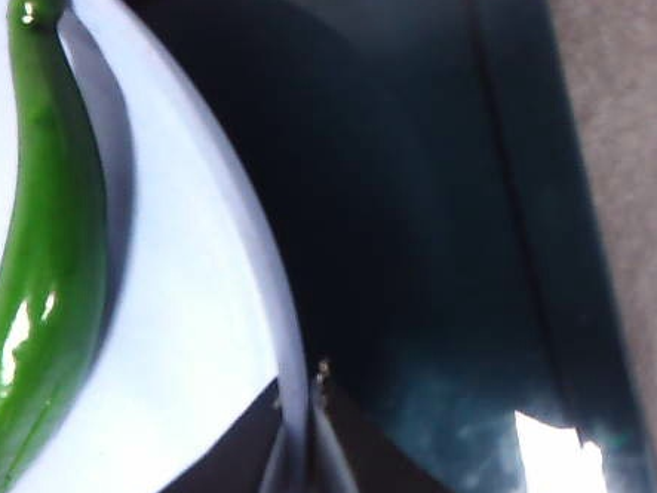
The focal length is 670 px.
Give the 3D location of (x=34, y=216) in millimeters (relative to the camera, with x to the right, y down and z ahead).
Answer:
(-60, -6, 134)

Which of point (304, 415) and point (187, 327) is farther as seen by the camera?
point (187, 327)

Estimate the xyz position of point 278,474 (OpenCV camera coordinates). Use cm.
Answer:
(-0.8, 3.6, 10.4)

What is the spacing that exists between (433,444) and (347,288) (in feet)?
0.126

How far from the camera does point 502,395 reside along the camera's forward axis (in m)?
0.137

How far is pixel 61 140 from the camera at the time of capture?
13.3cm

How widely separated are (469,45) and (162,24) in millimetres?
75

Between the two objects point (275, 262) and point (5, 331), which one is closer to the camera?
point (275, 262)

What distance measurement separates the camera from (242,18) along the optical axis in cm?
15.2

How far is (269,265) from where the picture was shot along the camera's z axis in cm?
11.0

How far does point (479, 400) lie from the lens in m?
0.139

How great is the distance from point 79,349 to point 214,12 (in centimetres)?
8.3

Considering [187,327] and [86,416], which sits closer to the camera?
[187,327]

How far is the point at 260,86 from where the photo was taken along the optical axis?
0.152m

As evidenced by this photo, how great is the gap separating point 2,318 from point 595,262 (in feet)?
0.394

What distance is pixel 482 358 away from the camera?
13.7 centimetres

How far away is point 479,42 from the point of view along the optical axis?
0.426 feet

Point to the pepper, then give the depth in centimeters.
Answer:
[15, 297], 13.8 centimeters
